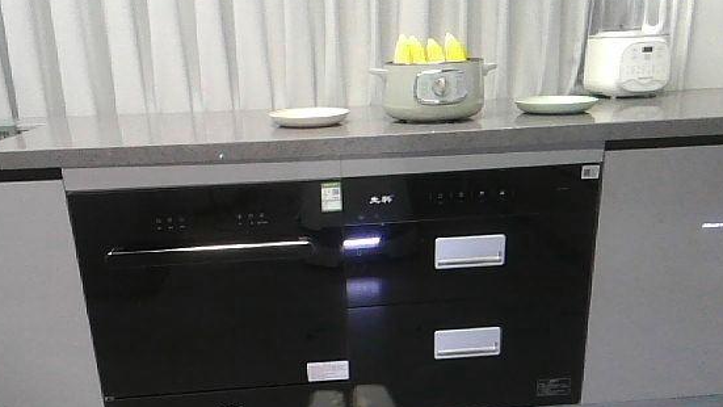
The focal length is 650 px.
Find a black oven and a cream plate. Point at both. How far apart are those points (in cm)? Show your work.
Black oven: at (243, 297), depth ≈ 151.0 cm
Cream plate: at (295, 118), depth ≈ 152.3 cm
Gap in the image plane ≈ 43.5 cm
Depth gap = 152.3 − 151.0 = 1.3 cm
Total distance = √(gap in the image plane² + depth gap²) = √(43.5² + 1.3²) = 43.5 cm
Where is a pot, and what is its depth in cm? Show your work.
Pixel: (429, 92)
Edges: (433, 63), (436, 119)
Size in pixels = √((436 − 433)² + (119 − 63)²) = 56 px
Real size ≈ 12.4 cm
Depth = focal length × real size / size in pixels = 650 × 12.4 / 56 = 143.9 cm
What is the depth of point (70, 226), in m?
1.416
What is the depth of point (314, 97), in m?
2.002
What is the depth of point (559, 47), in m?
1.987
